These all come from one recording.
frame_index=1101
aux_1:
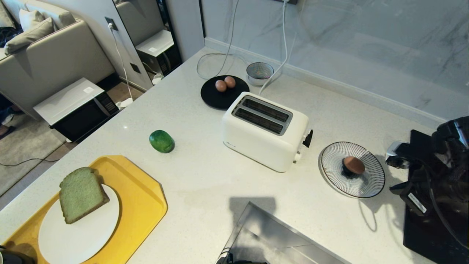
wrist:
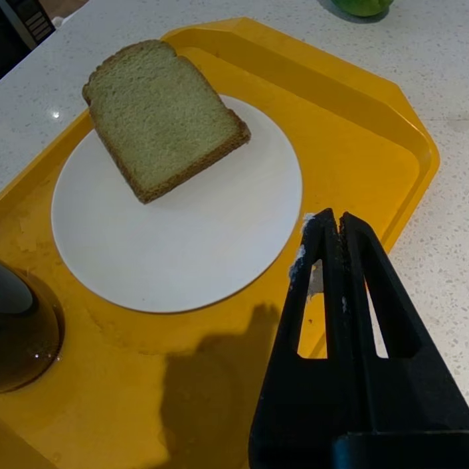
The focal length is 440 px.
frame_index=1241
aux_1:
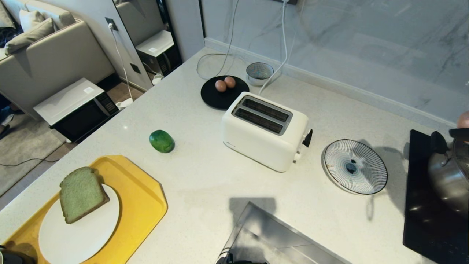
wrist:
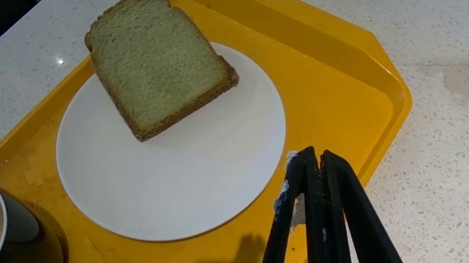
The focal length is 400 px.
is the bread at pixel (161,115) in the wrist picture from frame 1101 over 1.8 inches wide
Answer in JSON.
{"estimate": true}
